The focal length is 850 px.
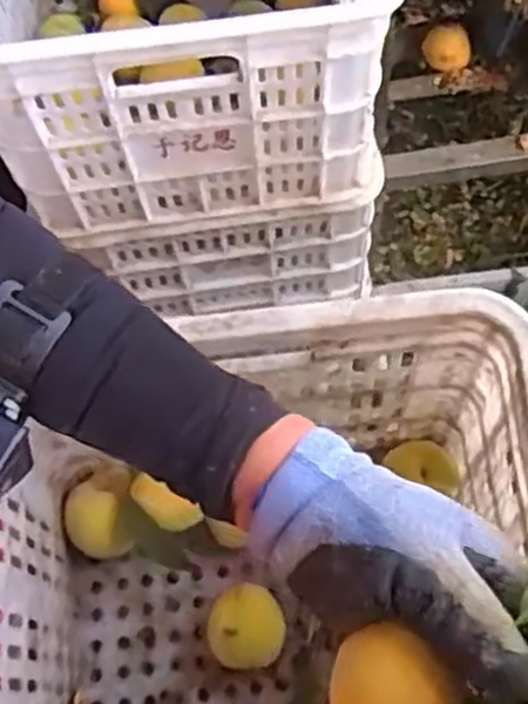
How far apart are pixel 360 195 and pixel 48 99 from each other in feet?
1.115

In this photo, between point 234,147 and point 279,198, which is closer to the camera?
point 234,147

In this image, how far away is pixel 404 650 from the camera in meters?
0.324

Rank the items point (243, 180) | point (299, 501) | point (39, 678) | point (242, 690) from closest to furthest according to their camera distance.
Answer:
point (299, 501)
point (39, 678)
point (242, 690)
point (243, 180)

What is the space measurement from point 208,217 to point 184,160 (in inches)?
4.20

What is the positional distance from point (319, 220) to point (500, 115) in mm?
1062

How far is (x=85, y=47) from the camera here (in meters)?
0.595

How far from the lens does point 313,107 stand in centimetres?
70.6

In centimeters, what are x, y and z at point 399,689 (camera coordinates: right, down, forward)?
(5.0, 12.0, 32.3)

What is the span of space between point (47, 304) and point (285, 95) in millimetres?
383

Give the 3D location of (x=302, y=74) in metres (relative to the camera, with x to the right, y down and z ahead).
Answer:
(0.031, -0.227, 0.667)

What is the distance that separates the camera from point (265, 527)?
363 mm

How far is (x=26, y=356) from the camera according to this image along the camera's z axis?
377mm

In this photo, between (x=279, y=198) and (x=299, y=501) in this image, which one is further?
(x=279, y=198)

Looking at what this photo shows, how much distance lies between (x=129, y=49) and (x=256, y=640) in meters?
0.442

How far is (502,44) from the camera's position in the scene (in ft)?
3.808

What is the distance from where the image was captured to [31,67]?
0.606 m

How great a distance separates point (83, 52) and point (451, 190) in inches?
47.08

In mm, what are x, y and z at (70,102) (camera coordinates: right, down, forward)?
(-155, -202, 667)

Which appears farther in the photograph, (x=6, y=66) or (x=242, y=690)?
(x=242, y=690)

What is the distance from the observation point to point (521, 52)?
114.9 cm

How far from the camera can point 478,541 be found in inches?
13.57

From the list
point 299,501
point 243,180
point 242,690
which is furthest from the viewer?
point 243,180
